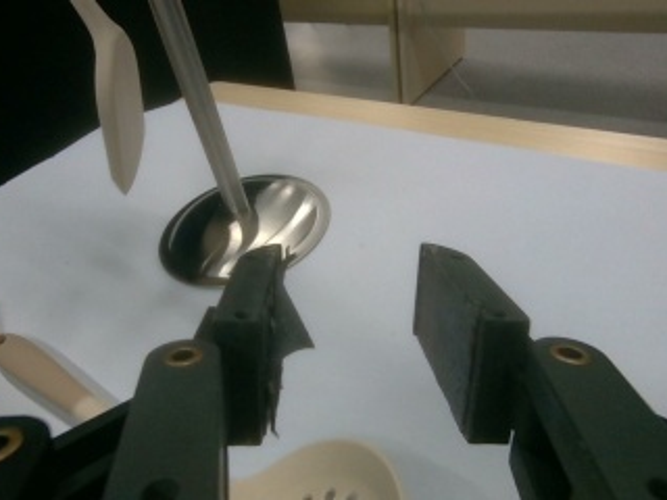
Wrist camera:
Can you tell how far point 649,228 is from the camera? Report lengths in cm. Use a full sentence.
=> The estimated depth of point 649,228 from the camera is 31.3 cm.
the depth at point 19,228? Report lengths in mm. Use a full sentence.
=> The estimated depth of point 19,228 from the camera is 434 mm.
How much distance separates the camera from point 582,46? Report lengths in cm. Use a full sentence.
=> The range from the camera to point 582,46 is 193.2 cm.
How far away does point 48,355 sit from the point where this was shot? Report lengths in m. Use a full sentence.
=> From the lens, point 48,355 is about 0.294 m away.
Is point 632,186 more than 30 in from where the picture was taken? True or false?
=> False.
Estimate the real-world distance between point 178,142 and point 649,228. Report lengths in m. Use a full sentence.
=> Going straight from point 178,142 to point 649,228 covers 0.457 m.
